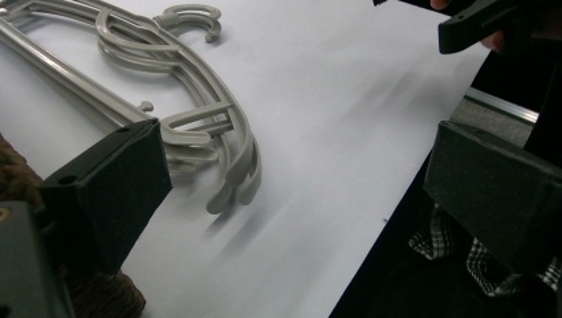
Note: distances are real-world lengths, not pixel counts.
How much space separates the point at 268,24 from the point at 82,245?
15.18 inches

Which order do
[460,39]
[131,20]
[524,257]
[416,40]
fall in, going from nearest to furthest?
1. [524,257]
2. [460,39]
3. [131,20]
4. [416,40]

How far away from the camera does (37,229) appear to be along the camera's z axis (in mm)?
54

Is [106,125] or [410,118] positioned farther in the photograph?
[410,118]

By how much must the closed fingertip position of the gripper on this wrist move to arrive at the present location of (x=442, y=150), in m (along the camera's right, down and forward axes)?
(0.044, 0.002, -0.021)

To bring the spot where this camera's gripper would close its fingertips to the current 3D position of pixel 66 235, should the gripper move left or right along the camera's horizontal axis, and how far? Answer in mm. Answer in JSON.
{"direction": "left", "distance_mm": 50}

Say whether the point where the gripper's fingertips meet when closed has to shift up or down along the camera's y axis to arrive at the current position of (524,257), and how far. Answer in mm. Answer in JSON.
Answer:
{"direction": "down", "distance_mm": 28}

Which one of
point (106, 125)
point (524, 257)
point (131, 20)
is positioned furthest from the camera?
point (131, 20)

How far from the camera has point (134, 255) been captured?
6.82 inches

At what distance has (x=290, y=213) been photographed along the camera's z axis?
20.1 cm

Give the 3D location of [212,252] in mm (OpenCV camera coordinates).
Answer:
(-43, 58, 179)

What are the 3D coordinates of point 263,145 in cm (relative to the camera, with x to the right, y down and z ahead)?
(-1.5, -1.2, 24.2)

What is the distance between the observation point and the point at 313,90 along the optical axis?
29.8 centimetres

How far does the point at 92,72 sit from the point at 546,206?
0.348 meters

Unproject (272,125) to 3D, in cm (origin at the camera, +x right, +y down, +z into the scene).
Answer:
(-0.8, -3.1, 25.9)

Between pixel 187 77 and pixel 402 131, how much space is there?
210 millimetres

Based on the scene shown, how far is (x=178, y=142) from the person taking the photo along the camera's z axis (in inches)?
7.07

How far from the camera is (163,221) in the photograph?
7.43 inches

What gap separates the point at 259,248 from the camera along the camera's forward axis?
183mm

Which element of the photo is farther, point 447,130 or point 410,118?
point 410,118

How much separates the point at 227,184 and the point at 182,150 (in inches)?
1.43

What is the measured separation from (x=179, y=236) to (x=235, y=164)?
0.058 meters

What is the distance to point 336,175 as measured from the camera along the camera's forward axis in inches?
8.95

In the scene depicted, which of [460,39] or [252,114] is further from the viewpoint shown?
[252,114]

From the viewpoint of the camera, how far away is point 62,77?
0.243 meters

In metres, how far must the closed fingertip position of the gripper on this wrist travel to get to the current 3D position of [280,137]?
0.143
